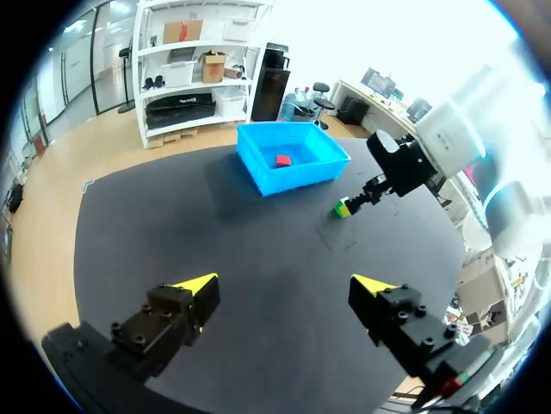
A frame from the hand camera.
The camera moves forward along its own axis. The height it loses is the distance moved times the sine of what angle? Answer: roughly 50 degrees
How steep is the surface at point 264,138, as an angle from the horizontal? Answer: roughly 85 degrees
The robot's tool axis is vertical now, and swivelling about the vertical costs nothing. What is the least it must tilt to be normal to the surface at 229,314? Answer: roughly 0 degrees
